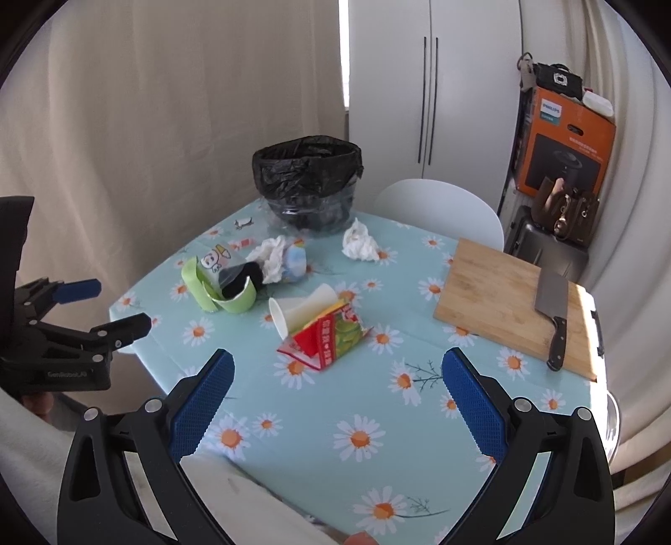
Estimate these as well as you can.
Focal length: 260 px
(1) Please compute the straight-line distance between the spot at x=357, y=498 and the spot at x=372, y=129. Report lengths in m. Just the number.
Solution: 1.661
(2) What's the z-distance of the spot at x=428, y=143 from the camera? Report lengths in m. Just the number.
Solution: 1.263
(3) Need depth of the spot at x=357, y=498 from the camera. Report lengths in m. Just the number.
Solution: 0.207
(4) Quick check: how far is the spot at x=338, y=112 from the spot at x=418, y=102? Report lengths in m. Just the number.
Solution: 0.476
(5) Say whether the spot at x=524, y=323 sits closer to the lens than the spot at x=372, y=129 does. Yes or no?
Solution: Yes
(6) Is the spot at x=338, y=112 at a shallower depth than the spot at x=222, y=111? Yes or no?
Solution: No
